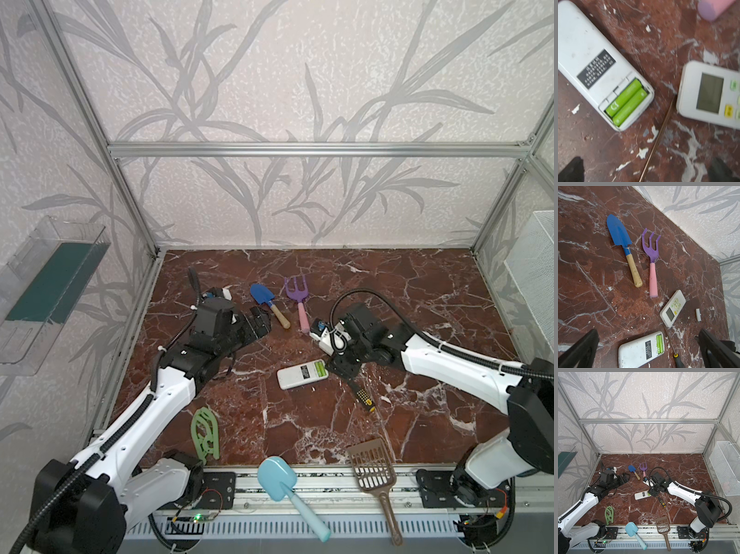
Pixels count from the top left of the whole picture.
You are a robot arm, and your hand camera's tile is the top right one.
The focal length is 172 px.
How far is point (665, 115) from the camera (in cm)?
18.5
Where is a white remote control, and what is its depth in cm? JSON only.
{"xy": [581, 55], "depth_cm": 16.9}
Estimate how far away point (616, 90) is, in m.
0.17
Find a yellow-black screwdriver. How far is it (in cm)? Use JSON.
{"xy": [652, 150], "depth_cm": 17.8}
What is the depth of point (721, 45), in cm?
20.1
